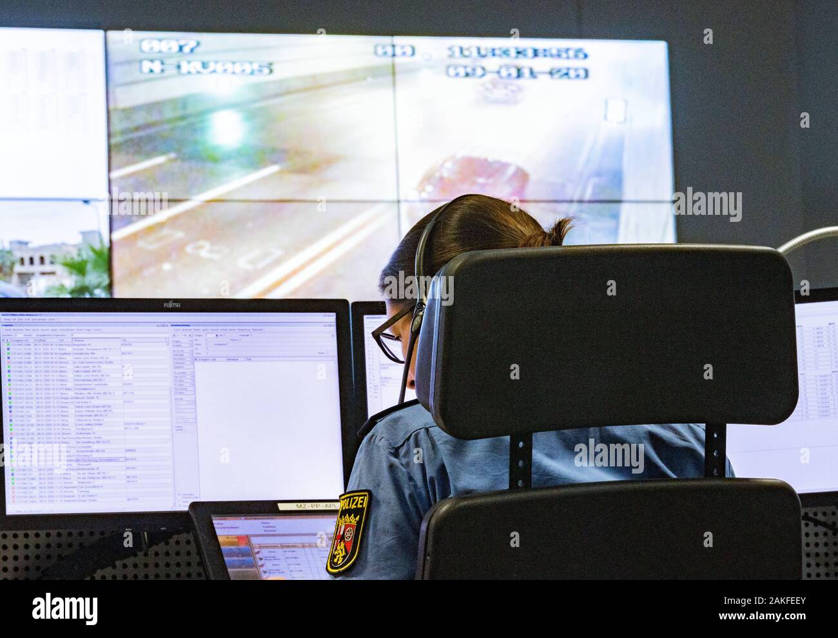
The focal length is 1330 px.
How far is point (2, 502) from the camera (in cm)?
167.1
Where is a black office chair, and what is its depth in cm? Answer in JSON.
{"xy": [611, 379], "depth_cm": 114.1}
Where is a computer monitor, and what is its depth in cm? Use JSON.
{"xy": [265, 539], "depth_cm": 166.2}
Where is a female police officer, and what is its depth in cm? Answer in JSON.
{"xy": [447, 459], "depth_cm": 129.8}
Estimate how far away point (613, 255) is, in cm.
113.2
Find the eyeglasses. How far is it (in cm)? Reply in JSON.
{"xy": [390, 336], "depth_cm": 154.5}
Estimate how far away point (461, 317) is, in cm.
112.1
